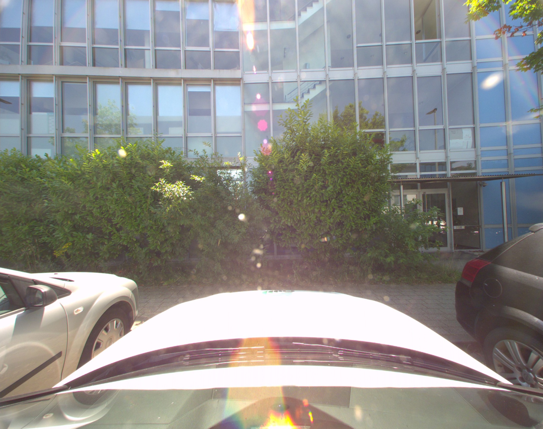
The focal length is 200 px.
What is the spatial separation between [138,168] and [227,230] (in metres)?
2.40

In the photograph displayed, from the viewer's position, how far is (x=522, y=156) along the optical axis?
8200 mm

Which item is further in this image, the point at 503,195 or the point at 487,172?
the point at 487,172

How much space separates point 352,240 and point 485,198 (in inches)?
305

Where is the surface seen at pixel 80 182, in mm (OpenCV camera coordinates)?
(-3971, -626, 4135)

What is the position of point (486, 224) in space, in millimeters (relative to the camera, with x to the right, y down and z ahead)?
(8571, 452, 8259)

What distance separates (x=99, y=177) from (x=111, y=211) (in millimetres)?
742

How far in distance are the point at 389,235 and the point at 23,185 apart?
8508 millimetres

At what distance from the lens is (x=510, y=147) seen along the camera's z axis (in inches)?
324

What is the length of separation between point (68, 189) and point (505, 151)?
14.4 m

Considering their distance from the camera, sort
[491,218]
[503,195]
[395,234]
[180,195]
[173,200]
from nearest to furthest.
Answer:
[180,195]
[173,200]
[395,234]
[503,195]
[491,218]

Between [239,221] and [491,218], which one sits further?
[491,218]

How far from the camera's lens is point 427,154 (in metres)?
8.40

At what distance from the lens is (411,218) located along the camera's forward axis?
4.85 metres

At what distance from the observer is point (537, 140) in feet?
26.7

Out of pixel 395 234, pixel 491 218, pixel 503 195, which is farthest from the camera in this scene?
pixel 491 218

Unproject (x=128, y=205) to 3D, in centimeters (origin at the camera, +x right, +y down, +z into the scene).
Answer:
(-299, -16, 414)

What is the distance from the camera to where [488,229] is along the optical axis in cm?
840

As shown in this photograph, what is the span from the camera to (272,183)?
15.0 feet

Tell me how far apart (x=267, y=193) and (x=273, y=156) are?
2.97 feet

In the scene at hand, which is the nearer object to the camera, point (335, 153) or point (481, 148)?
point (335, 153)

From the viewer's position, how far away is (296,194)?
4223 mm

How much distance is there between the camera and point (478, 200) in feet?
27.3
